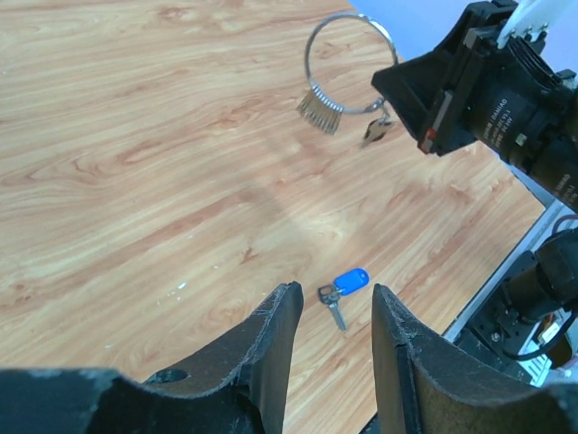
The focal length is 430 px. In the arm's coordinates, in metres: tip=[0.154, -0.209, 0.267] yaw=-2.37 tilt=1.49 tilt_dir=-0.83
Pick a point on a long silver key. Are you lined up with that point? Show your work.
Long silver key: at (330, 296)
Spot straight below the gripper: (207, 428)
Error right in the picture ≈ 0.106 m
Error up in the picture ≈ 0.139 m
Picture right, in the arm's axes = (cos(yaw), sin(yaw)) = (cos(-2.37), sin(-2.37)) = (-0.717, -0.697)
Picture up, in the arm's axes = (-sin(yaw), cos(yaw)) = (0.697, -0.717)
Move = error right * picture right + error up * picture up = 0.106 * (-0.717, -0.697) + 0.139 * (0.697, -0.717) = (0.021, -0.174) m
Goal = tip + move = (0.154, -0.209) + (0.021, -0.174) = (0.175, -0.383) m
Distance to move = sqrt(0.021^2 + (-0.174)^2) = 0.175 m
Lined up (within 0.02 m)? 0.175 >= 0.02, so no
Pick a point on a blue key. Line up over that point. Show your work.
Blue key: at (350, 281)
Spot straight below the gripper: (207, 428)
Error right in the picture ≈ 0.130 m
Error up in the picture ≈ 0.162 m
Picture right, in the arm's axes = (cos(yaw), sin(yaw)) = (cos(-2.37), sin(-2.37)) = (-0.717, -0.697)
Picture up, in the arm's axes = (-sin(yaw), cos(yaw)) = (0.697, -0.717)
Move = error right * picture right + error up * picture up = 0.130 * (-0.717, -0.697) + 0.162 * (0.697, -0.717) = (0.020, -0.207) m
Goal = tip + move = (0.154, -0.209) + (0.020, -0.207) = (0.174, -0.416) m
Distance to move = sqrt(0.020^2 + (-0.207)^2) = 0.208 m
Lined up already (within 0.02 m)? 0.208 >= 0.02, so no
